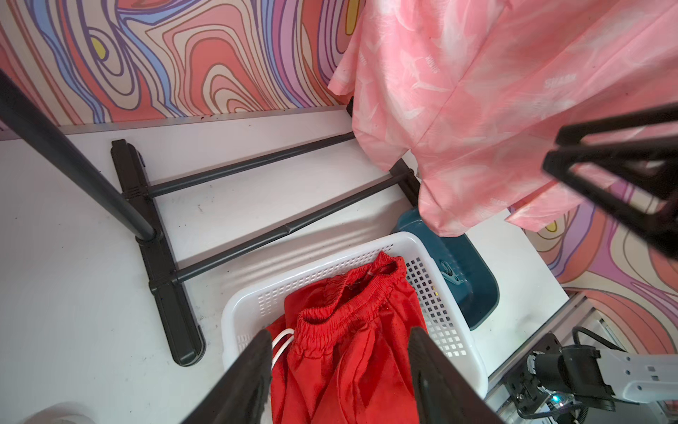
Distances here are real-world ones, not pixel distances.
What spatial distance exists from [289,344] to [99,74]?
55.3 cm

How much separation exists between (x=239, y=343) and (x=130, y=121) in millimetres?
510

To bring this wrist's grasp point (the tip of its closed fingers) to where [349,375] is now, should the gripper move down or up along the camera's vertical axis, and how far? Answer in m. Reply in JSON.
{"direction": "down", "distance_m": 0.147}

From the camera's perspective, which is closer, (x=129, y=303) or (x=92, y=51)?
(x=129, y=303)

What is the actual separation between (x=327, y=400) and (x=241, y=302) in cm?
15.8

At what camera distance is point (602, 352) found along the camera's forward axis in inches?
15.32

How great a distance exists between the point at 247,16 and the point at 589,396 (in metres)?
0.887

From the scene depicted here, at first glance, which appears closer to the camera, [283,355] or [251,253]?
[283,355]

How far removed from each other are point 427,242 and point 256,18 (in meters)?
0.580

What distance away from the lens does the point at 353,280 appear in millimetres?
433

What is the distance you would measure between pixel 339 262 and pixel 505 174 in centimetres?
28.5

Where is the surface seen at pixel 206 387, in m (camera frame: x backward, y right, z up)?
(-0.347, -0.197, -0.246)

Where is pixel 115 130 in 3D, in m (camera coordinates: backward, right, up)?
(-0.496, -0.472, 0.154)

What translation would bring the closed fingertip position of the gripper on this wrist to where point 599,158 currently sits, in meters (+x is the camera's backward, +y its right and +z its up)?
(-0.066, 0.177, 0.082)

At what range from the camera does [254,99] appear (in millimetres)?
608

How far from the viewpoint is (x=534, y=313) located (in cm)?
58.0

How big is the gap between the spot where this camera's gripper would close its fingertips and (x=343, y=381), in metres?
0.247

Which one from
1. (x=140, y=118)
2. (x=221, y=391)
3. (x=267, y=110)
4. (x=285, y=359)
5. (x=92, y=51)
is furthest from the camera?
(x=267, y=110)

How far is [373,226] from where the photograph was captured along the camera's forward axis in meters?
0.557

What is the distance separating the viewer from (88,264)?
1.213 ft

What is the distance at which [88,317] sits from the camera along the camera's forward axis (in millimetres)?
343

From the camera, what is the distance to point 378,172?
637 mm

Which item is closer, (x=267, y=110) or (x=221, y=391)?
(x=221, y=391)

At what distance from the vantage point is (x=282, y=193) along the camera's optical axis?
0.527 meters

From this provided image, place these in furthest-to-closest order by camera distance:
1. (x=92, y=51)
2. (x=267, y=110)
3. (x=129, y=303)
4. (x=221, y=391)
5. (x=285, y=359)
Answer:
(x=267, y=110) → (x=92, y=51) → (x=129, y=303) → (x=285, y=359) → (x=221, y=391)

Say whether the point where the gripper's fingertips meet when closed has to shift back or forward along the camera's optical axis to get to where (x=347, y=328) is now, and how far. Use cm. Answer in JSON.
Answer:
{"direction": "forward", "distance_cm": 25.1}

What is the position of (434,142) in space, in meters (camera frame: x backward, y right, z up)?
(-0.342, 0.136, 0.089)
